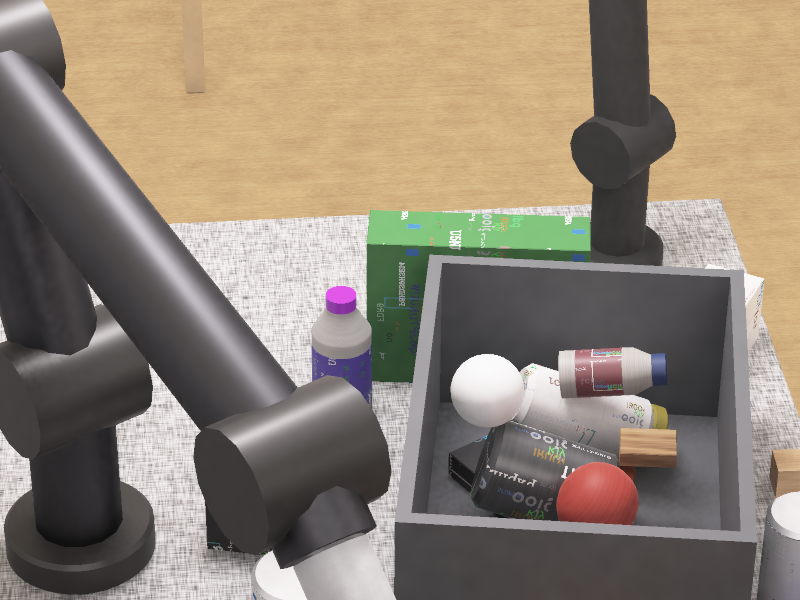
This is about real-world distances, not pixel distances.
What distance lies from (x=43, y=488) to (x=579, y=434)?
50.5cm

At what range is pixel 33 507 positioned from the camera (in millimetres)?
2365

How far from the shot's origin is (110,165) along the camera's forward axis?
2087mm

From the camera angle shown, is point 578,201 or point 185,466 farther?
point 578,201

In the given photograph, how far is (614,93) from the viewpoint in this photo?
260.2cm

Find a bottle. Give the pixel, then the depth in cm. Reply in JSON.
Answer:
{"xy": [343, 342], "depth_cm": 246.9}

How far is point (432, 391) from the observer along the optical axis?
7.868 ft

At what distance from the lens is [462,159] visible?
14.507ft

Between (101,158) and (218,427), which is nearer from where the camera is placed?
(218,427)

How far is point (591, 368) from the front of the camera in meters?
2.372

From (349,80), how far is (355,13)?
0.824 ft

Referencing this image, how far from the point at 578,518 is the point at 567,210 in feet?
2.168

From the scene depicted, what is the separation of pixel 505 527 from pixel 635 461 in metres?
0.242

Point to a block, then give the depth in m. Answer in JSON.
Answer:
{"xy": [648, 447], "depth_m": 2.335}

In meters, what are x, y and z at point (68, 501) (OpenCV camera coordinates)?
(-0.295, 0.179, 2.290)

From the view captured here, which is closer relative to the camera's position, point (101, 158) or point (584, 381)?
point (101, 158)

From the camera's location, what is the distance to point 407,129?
4.502 meters

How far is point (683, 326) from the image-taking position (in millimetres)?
2475

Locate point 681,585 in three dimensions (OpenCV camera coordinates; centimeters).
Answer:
(23.6, 23.9, 215.5)
